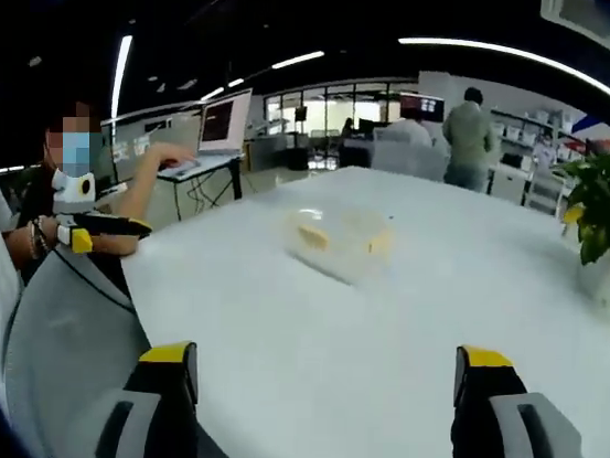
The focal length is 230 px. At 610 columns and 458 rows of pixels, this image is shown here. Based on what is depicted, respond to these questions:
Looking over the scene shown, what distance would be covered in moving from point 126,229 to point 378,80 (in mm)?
6316

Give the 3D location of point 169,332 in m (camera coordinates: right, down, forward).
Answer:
(-0.195, 0.141, 0.266)

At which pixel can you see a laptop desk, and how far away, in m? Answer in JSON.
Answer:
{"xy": [209, 164], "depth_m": 0.714}

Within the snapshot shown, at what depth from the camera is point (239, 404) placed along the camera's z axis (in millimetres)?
180

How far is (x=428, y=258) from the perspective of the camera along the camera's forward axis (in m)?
0.400

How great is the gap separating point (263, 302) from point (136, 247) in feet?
1.425

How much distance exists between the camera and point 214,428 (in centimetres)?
15.1

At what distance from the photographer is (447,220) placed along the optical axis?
56.6cm

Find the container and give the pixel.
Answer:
(338, 242)

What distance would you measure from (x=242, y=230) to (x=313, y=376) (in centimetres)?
41.8

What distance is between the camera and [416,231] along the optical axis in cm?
51.0

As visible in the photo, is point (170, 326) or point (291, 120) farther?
point (291, 120)

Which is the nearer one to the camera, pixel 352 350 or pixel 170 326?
pixel 352 350

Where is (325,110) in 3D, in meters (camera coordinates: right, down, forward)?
(0.503, -3.117, 5.584)

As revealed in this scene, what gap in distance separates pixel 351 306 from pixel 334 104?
6.189m

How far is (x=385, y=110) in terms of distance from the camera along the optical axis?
5.054 metres

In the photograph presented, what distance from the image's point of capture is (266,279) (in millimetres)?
375

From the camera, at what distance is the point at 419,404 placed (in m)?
0.162

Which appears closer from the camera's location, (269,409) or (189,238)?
(269,409)
